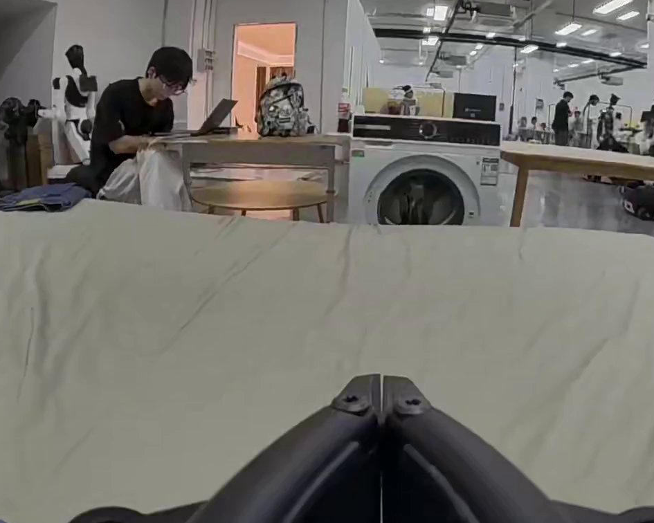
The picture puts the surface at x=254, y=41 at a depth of 6.4 m.
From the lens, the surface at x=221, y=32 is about 6.1 m away.
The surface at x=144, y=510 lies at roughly 0.3 m from the camera.
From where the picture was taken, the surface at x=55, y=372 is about 0.4 m away.
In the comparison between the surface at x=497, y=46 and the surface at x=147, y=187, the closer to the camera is the surface at x=147, y=187.
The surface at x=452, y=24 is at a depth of 6.9 m.
